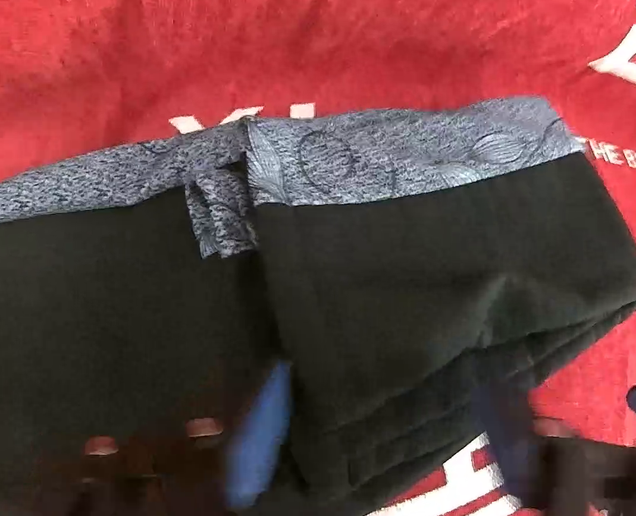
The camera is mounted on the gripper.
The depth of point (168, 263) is 19.0 cm.
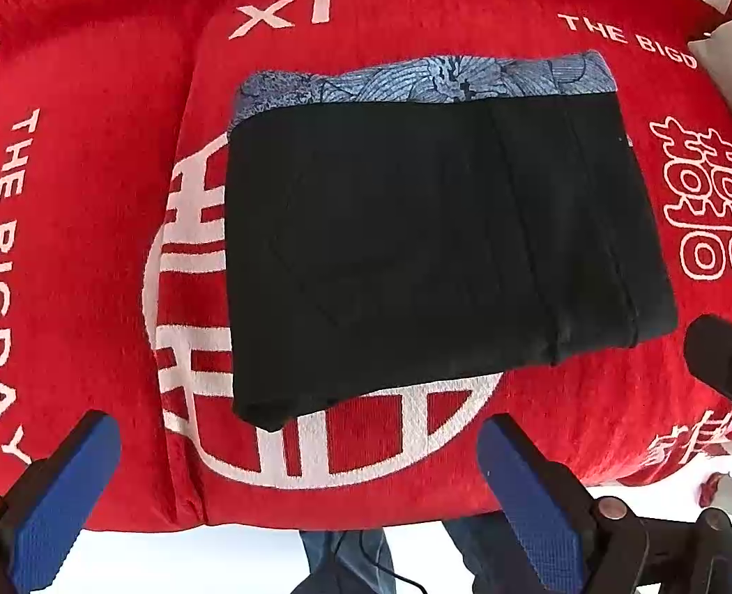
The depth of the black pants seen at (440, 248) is 22.8 cm.
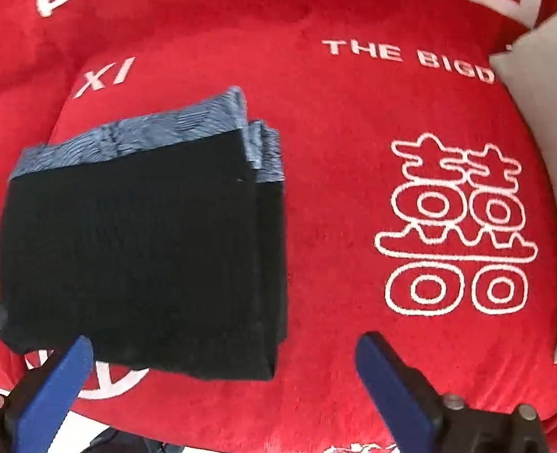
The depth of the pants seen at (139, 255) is 19.9 cm.
